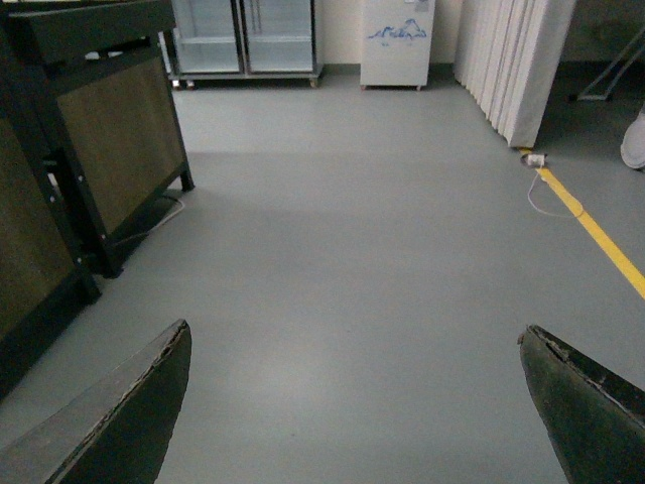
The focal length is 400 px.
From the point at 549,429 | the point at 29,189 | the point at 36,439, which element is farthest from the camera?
the point at 29,189

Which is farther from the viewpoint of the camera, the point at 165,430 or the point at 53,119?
the point at 53,119

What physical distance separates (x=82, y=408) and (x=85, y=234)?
1.260 m

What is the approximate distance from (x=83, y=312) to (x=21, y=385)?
237mm

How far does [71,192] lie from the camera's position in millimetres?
1078

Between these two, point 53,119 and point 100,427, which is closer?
point 100,427

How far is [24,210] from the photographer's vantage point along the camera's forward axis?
3.019 ft

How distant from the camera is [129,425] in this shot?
73mm

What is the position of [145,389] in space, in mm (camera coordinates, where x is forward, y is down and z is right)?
(77, 27, -34)

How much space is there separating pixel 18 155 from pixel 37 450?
3.568 feet

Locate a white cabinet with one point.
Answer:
[398, 41]

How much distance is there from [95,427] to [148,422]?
15mm

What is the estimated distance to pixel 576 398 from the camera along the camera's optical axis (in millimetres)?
80

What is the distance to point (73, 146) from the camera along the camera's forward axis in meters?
1.053

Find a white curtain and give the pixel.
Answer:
[514, 61]

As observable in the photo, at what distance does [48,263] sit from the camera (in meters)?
0.996

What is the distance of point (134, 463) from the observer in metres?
0.075

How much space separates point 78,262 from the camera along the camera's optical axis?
3.572 ft

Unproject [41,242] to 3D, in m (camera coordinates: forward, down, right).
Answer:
(0.970, -0.011, -0.686)
